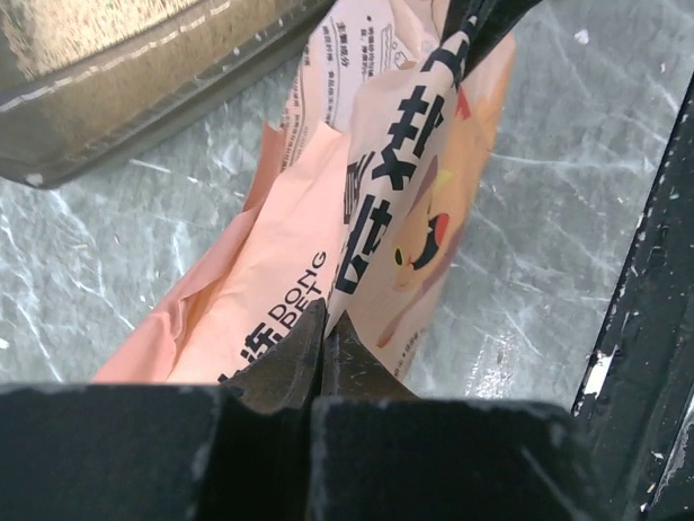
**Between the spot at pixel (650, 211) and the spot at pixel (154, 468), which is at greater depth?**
The spot at pixel (650, 211)

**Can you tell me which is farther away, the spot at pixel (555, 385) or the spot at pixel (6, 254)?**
The spot at pixel (6, 254)

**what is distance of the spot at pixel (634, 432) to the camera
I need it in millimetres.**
285 millimetres

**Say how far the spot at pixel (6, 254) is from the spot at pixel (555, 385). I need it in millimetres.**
441 millimetres

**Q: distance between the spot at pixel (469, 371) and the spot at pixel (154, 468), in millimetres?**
297 millimetres

